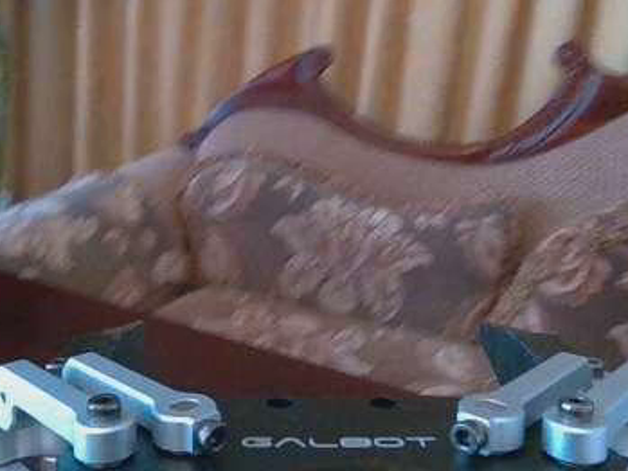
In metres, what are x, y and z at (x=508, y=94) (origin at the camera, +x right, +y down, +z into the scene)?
(0.560, -0.410, 2.031)

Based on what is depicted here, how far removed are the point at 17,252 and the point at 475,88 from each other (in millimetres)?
1387

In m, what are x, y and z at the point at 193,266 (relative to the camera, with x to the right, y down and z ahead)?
(-0.259, 0.066, 1.514)

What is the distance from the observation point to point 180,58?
236.6 cm

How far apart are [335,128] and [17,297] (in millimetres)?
1195

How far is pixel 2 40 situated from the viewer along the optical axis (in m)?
1.875

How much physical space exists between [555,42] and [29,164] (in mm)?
1931

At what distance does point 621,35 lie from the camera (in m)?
1.839

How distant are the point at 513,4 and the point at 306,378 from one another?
68.71 inches

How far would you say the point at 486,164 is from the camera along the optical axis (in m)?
1.574

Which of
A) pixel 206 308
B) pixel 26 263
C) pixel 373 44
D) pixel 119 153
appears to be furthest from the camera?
pixel 119 153

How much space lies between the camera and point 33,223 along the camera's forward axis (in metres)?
1.270

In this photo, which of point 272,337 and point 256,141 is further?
point 256,141

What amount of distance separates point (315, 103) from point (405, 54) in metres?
0.566

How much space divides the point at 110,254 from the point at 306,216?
399mm

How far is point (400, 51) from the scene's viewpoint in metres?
2.104

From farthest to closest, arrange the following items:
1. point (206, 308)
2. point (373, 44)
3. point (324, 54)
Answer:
point (373, 44)
point (324, 54)
point (206, 308)

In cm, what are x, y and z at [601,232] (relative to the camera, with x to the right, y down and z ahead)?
(51.5, -0.7, 128.7)

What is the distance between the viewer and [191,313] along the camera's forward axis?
1395mm

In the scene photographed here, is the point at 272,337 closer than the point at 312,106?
Yes

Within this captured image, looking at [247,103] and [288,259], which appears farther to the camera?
[247,103]

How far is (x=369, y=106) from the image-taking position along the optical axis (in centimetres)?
216.5

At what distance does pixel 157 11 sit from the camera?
2.315 metres
